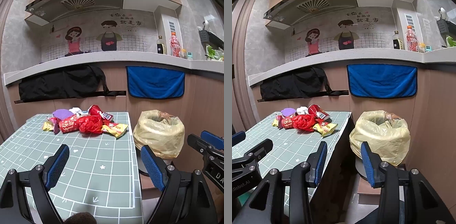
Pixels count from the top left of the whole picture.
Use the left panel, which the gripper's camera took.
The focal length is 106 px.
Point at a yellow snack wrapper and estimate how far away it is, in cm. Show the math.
Location: (115, 129)
Endpoints: (101, 129), (126, 131)
Span in pixels = sqrt((126 - 101)^2 + (131 - 129)^2) = 25 px
Actual span ≈ 9.1 cm
Depth = focal length * actual span / span in pixels = 106 * 9.1 / 25 = 38.6 cm
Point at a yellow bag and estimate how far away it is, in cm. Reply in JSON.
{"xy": [159, 133], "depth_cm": 37.7}
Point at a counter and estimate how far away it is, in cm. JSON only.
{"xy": [104, 59], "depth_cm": 46.6}
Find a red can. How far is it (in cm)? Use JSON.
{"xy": [99, 113], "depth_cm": 44.3}
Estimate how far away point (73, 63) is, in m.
0.486
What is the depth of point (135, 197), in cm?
17.4
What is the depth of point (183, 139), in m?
0.403
